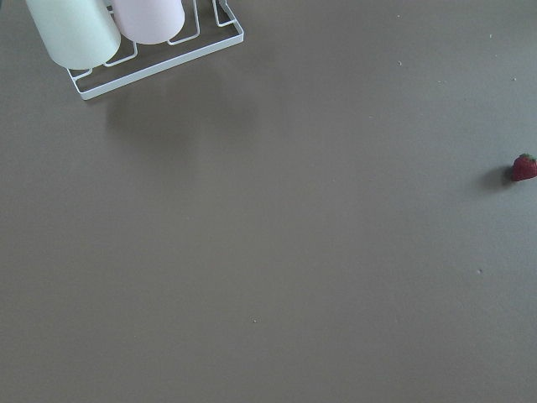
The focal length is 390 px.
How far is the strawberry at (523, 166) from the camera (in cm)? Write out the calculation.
Real span: about 3.3 cm
Edge pixels: (523, 154), (523, 179)
Apparent span = 179 - 154 = 25 px
Distance = focal length * real span / apparent span = 390 * 3.3 / 25 = 51.5 cm
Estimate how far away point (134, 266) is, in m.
0.435
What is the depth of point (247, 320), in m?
0.429
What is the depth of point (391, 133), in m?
0.524
